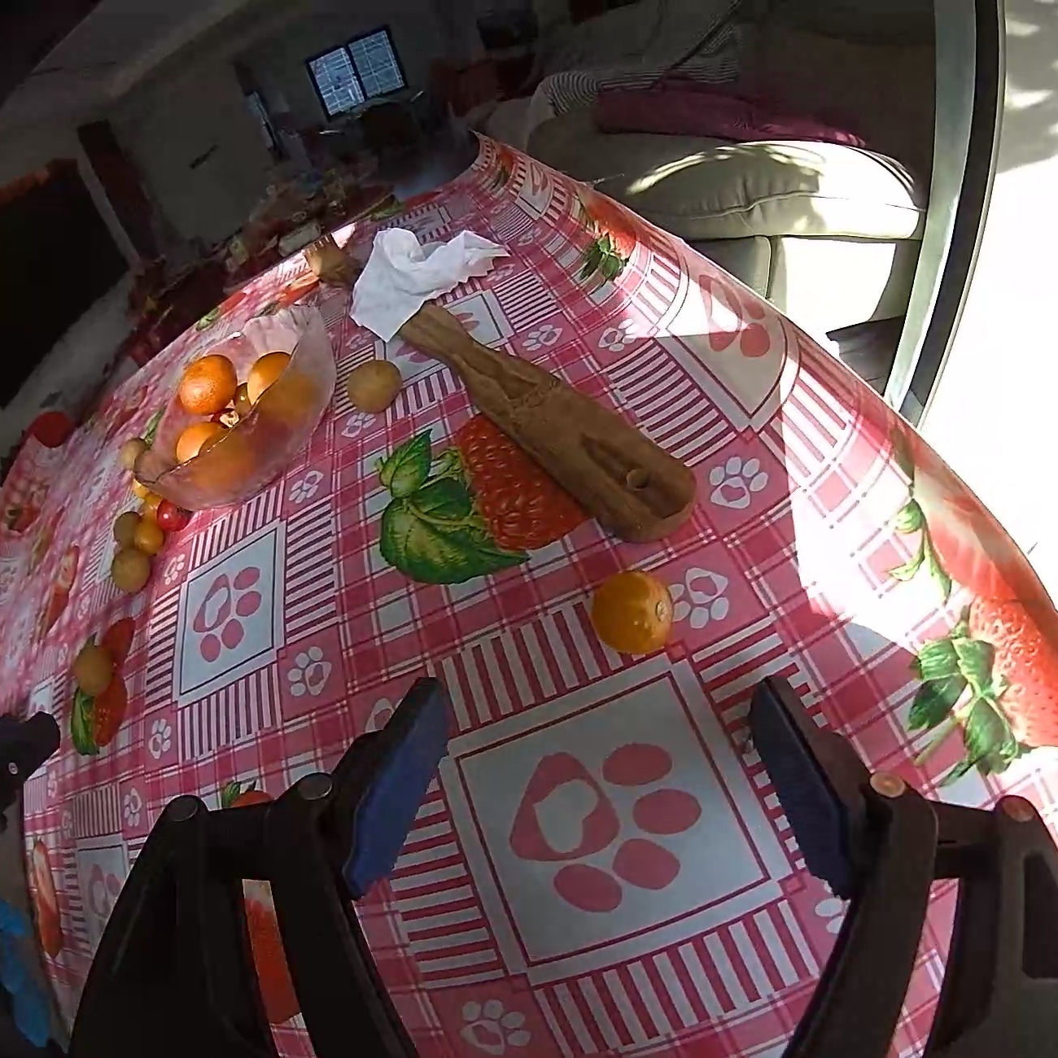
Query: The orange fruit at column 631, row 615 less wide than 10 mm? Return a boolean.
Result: false
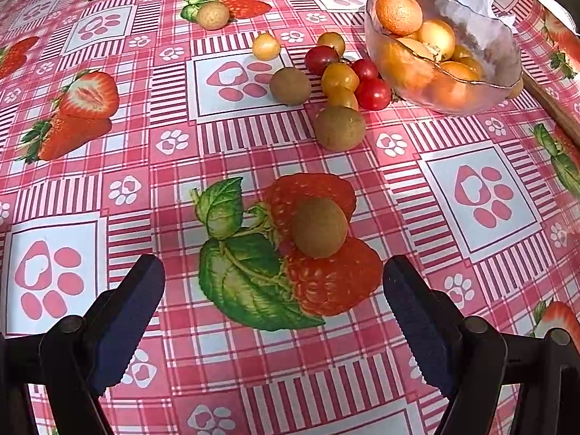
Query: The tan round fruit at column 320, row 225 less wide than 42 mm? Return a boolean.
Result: true
